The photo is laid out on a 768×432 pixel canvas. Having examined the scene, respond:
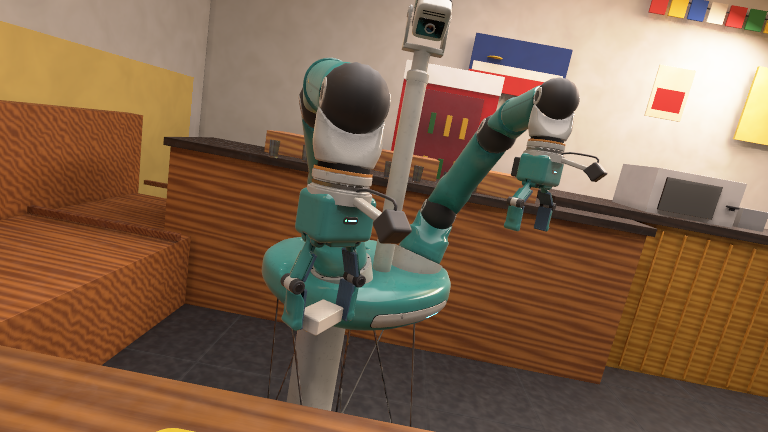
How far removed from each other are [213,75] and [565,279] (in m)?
4.781

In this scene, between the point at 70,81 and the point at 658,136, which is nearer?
the point at 70,81

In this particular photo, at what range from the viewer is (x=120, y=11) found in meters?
3.572

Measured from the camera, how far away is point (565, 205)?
102.90 inches

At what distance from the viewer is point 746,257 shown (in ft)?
8.703

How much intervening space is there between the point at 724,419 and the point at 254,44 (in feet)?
18.529

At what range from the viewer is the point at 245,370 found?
2.071 m

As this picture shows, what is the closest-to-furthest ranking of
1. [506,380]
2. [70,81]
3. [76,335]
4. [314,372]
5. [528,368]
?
[314,372] < [76,335] < [506,380] < [528,368] < [70,81]

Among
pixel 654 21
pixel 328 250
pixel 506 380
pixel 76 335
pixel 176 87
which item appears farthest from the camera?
pixel 654 21

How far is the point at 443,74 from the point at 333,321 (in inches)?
132.96

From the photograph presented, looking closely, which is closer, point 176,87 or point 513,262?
point 513,262

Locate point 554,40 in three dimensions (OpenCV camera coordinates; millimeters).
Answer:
(2056, -2117, 4868)

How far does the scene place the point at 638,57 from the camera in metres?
4.853

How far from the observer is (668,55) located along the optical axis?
4.831m

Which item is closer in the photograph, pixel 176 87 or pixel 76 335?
pixel 76 335

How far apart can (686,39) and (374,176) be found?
4.751 meters

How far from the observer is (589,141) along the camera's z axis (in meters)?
5.063

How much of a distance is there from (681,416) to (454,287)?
1521 millimetres

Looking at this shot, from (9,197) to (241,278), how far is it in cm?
133.2

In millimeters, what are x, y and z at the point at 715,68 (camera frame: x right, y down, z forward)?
(3967, -1765, 4830)

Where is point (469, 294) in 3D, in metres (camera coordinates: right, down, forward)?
(0.533, 0.489, 2.515)

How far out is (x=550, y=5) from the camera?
4.800 metres

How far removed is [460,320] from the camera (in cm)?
255.0
